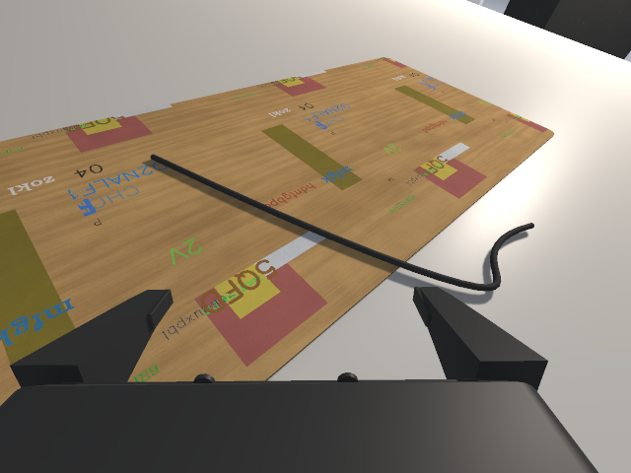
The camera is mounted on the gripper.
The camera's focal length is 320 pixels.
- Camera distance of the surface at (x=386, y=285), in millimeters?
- About 184 mm.
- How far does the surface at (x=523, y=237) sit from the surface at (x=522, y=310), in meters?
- About 0.069 m.
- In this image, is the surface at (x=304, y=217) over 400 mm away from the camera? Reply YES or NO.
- NO.
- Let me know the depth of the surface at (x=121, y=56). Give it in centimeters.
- About 35.0 cm.
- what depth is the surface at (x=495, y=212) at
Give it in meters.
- About 0.246 m.
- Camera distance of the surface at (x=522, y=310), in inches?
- About 7.3 in.
